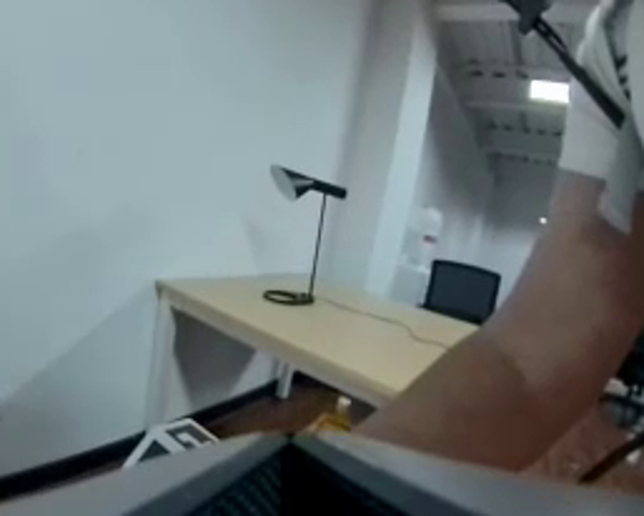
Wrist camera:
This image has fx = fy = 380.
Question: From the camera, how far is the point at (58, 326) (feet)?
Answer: Relative to the camera, the point at (58, 326) sits at a depth of 3.0 feet.

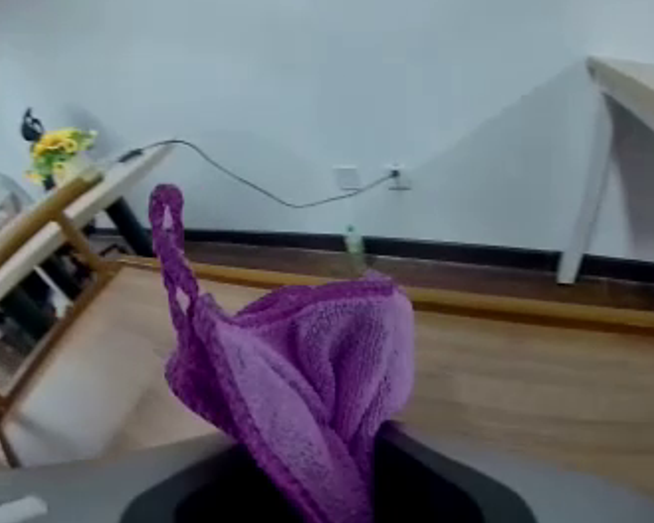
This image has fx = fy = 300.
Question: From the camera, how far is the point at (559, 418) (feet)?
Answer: Relative to the camera, the point at (559, 418) sits at a depth of 0.4 feet.

